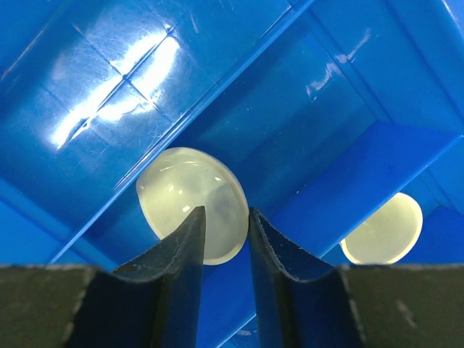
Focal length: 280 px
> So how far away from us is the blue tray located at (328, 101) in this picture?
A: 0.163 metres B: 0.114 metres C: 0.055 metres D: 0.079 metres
A
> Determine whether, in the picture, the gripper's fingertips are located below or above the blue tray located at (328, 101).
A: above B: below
B
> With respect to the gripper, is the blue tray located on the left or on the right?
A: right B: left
A
